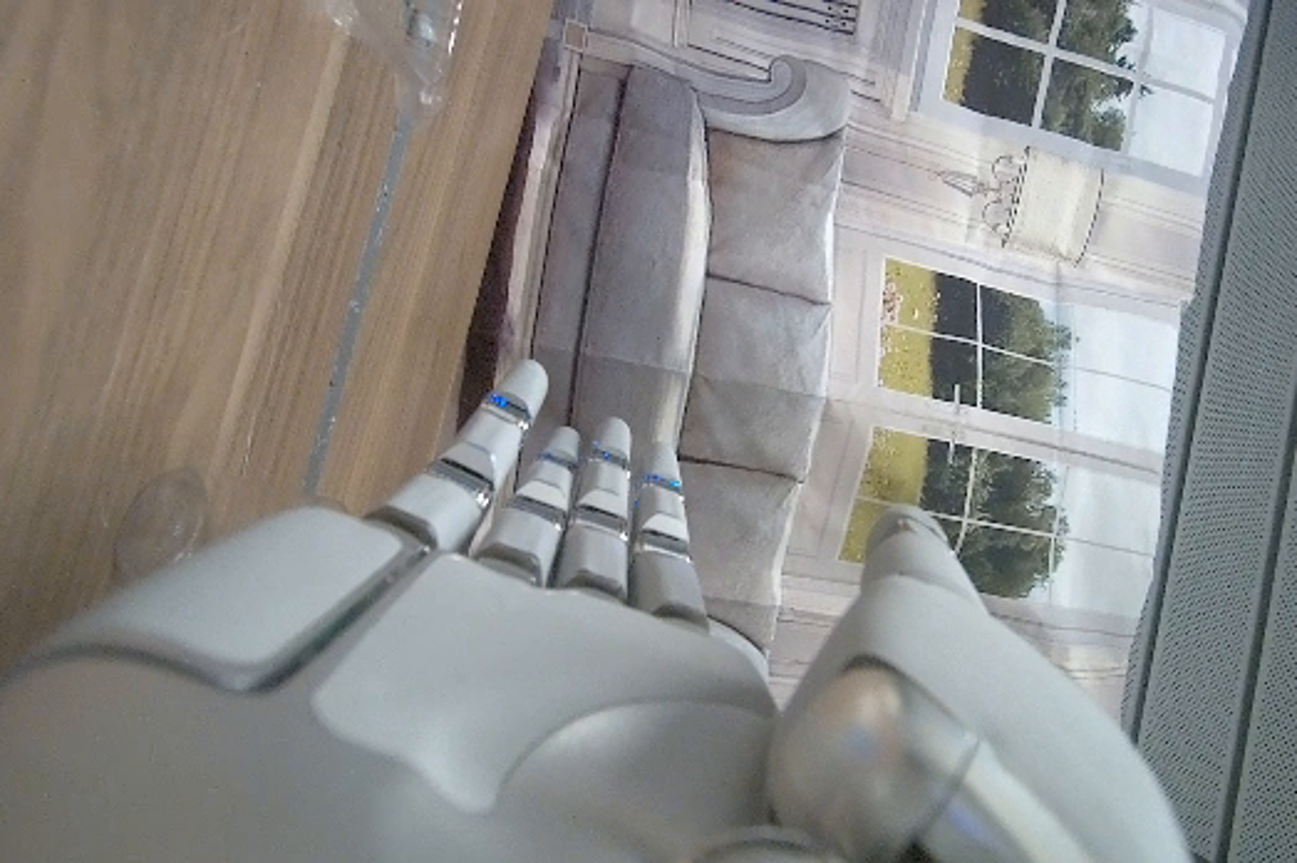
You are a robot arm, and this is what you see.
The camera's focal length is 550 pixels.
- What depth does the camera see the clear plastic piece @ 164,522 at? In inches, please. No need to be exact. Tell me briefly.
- From the lens, the clear plastic piece @ 164,522 is about 8 inches away.
